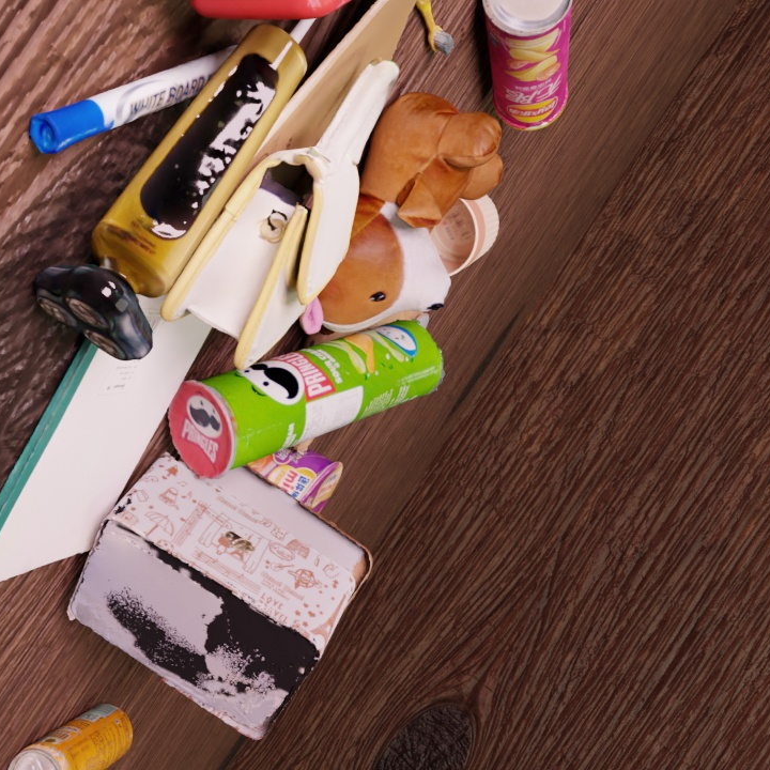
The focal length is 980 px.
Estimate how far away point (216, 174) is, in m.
0.492
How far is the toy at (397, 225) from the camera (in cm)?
73.8
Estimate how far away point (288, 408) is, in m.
0.719
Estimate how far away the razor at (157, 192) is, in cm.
44.7
